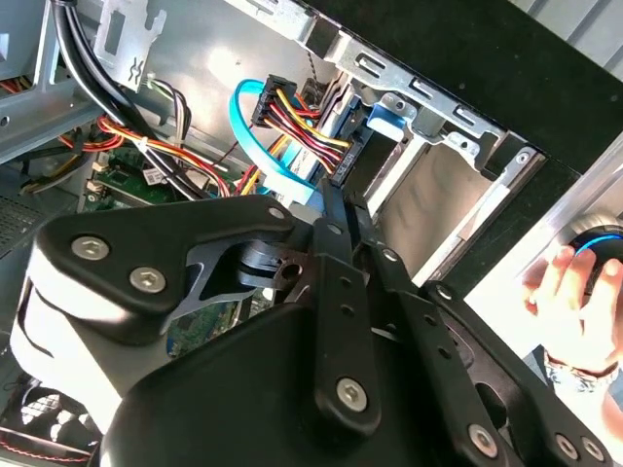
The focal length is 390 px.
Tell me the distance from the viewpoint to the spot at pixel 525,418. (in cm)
8.5
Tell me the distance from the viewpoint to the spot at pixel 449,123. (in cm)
17.4
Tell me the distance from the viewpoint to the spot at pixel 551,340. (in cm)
40.4
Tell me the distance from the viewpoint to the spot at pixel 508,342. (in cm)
45.4
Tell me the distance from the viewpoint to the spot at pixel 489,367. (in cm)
9.8
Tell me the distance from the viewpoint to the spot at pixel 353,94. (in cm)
18.1
